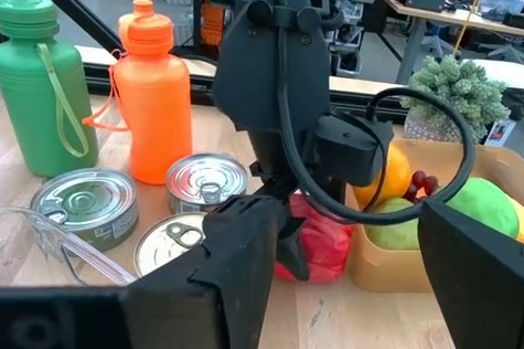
If the arm reached for the image centre instead of the tin @ x=85, y=199, which way would it be off from the tin @ x=85, y=199, right or left?
[A] right [B] left
-> [A]
If you stood behind the camera looking the way it points, which hand would be on the side of the tin @ x=85, y=199: left or right?
[A] left [B] right
-> [A]
